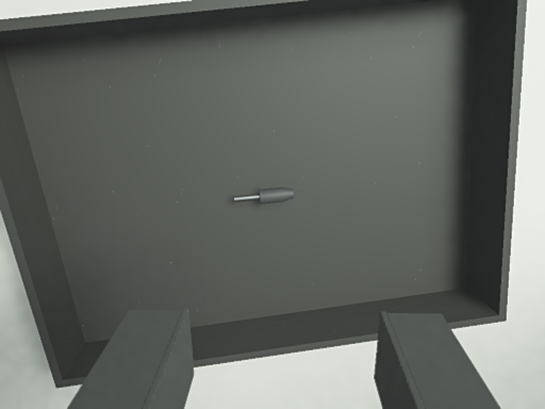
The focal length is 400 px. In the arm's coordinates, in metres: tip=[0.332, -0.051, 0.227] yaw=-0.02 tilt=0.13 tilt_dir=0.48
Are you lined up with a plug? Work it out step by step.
Plug: pixel (268, 195)
Spot straight below the gripper: (252, 177)
Error right in the image ≈ 0.010 m
Error up in the image ≈ -0.011 m
Image right, in the arm's axes = (cos(yaw), sin(yaw)) = (cos(-0.02), sin(-0.02)) = (1.000, -0.020)
Image up, in the arm's axes = (-sin(yaw), cos(yaw)) = (0.020, 1.000)
Move = error right · image right + error up · image up = 0.010 · (1.000, -0.020) + (-0.011) · (0.020, 1.000) = (0.010, -0.011) m
Target = tip + move = (0.332, -0.051) + (0.010, -0.011) = (0.342, -0.062) m
Distance to move = √(0.010² + (-0.011)²) = 0.015 m
Lined up (within 0.02 m)? 0.015 < 0.02, so yes
